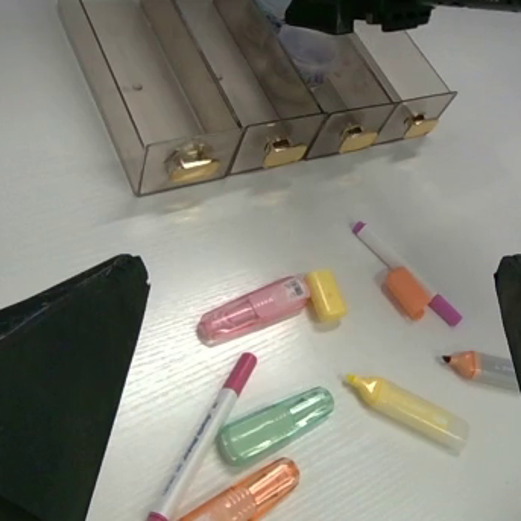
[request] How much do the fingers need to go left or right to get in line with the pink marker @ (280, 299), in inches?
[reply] left by 1.6 in
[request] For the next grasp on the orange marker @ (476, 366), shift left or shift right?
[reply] right
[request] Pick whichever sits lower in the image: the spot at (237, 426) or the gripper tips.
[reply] the spot at (237, 426)
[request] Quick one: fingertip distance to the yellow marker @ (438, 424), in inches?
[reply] 13.1 in
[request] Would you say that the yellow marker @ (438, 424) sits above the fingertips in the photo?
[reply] no
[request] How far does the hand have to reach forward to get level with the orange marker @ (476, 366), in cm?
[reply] 11.7 cm
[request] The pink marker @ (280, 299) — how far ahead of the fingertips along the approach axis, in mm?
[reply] 142 mm
